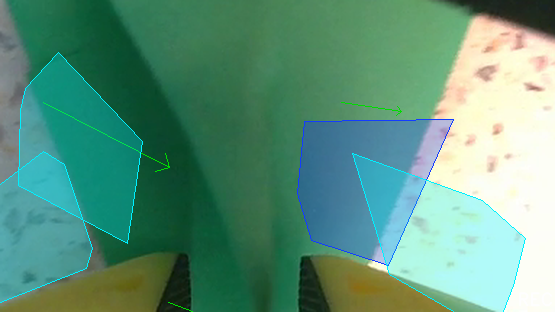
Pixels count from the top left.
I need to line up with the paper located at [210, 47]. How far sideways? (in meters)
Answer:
0.006 m left.
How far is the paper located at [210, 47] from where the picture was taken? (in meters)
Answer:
0.097 m.
